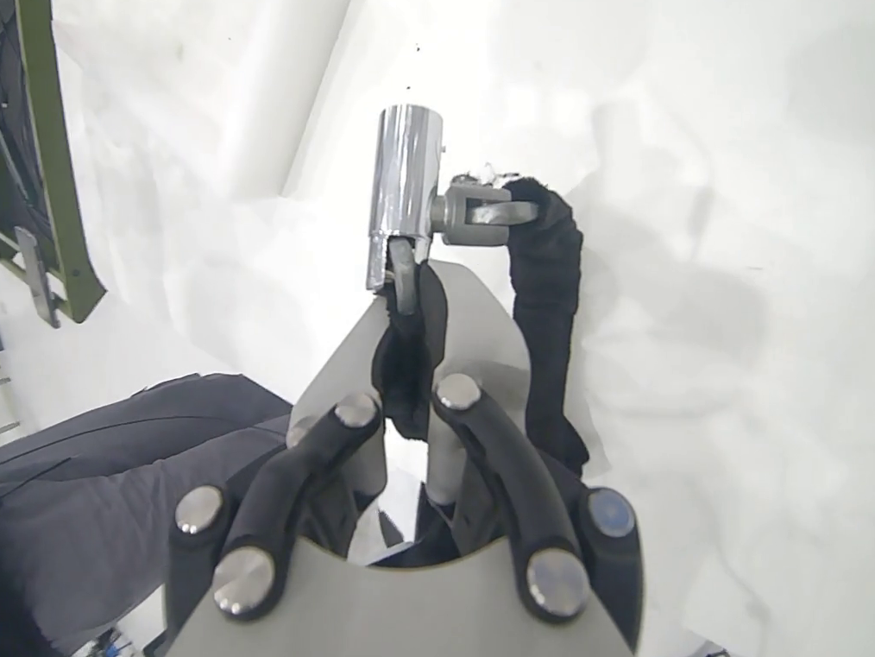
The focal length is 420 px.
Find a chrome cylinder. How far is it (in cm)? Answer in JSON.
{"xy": [407, 147], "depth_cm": 12.0}
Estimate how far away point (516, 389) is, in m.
0.090
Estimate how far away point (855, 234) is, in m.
0.157
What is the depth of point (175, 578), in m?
0.062
